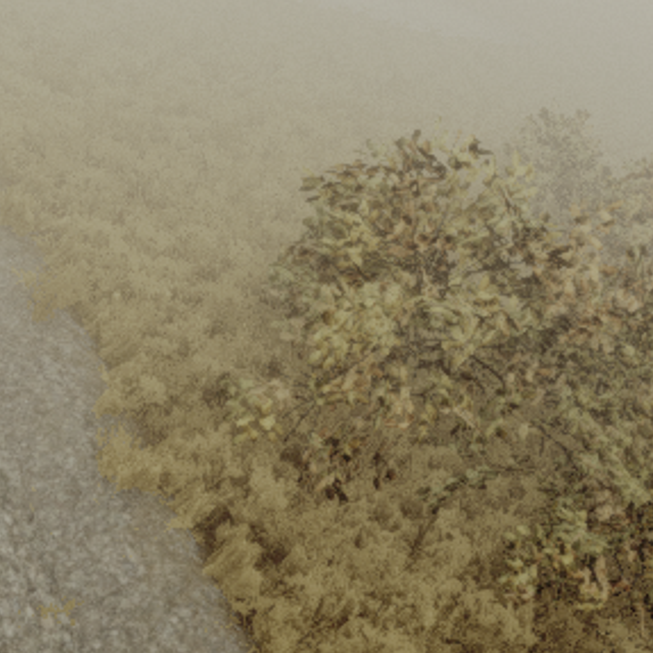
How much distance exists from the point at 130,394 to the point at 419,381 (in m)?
3.54

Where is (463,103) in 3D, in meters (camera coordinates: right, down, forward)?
(4.06, -6.67, 21.08)

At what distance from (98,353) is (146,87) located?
25.7 ft

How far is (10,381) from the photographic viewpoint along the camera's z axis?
278 inches

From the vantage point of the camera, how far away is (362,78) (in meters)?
20.5

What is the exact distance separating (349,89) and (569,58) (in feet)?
57.7

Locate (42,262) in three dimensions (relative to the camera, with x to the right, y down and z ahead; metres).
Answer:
(-3.48, -0.82, 9.01)

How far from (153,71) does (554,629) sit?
13749 mm

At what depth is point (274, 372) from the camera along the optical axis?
908 centimetres

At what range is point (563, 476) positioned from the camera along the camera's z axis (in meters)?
7.88

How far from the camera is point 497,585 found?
6733mm

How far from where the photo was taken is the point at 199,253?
10.2m

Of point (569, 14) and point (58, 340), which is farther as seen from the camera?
point (569, 14)

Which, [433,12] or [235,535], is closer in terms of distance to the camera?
[235,535]

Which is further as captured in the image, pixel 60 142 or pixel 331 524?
pixel 60 142

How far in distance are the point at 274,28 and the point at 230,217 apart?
12554mm

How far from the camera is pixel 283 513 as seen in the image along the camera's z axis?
22.2 ft

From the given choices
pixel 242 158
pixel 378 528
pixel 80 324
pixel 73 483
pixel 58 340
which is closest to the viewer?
pixel 73 483

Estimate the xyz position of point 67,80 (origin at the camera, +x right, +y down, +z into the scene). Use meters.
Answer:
(-4.97, -4.77, 13.87)

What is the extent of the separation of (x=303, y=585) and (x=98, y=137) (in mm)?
8553

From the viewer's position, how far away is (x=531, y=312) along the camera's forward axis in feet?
24.5

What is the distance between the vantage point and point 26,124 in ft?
37.1

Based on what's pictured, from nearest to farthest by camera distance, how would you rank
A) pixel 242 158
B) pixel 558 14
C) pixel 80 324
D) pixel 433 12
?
pixel 80 324
pixel 242 158
pixel 433 12
pixel 558 14
